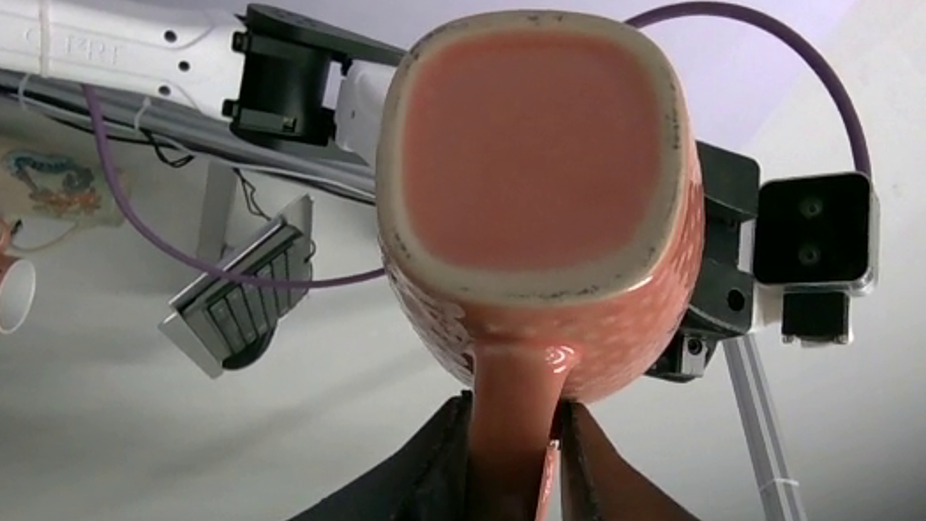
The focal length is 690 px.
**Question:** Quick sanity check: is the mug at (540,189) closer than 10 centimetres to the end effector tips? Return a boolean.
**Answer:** True

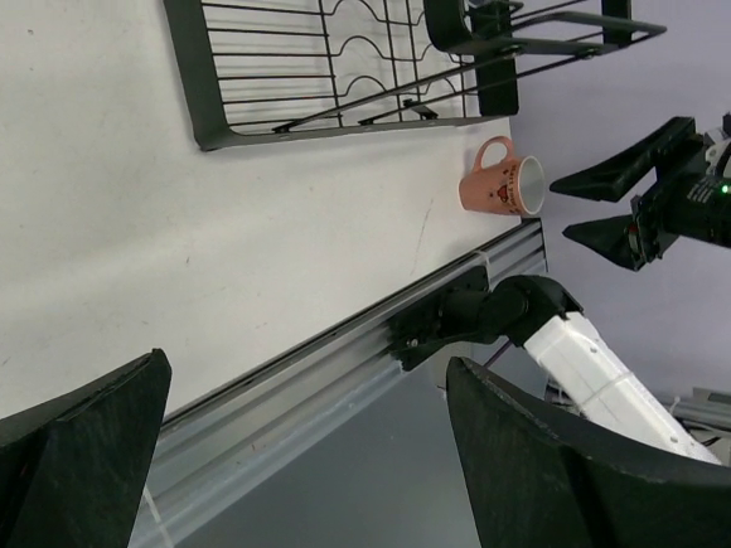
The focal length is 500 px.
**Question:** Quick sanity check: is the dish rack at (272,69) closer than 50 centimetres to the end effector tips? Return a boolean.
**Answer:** True

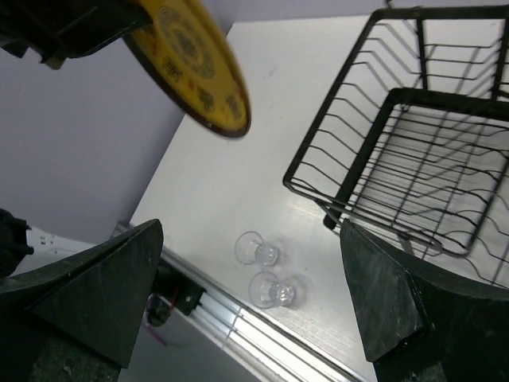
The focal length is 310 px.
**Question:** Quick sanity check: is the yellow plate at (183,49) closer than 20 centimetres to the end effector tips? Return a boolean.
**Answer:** True

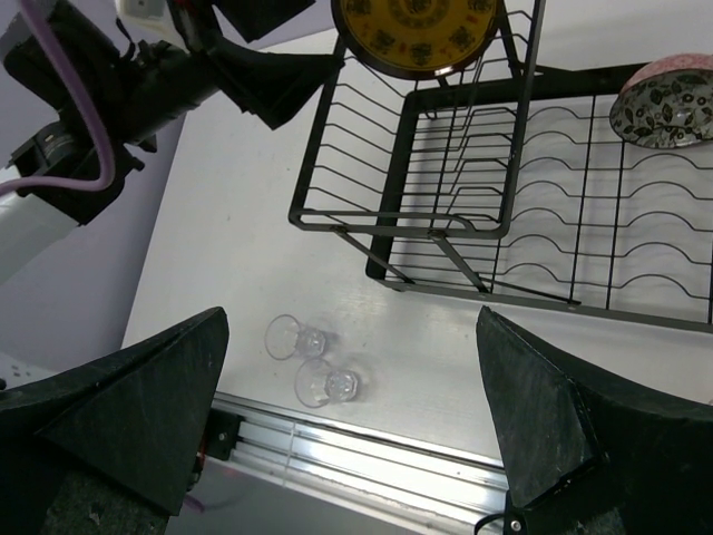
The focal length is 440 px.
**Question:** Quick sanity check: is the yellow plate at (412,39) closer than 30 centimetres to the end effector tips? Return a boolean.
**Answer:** False

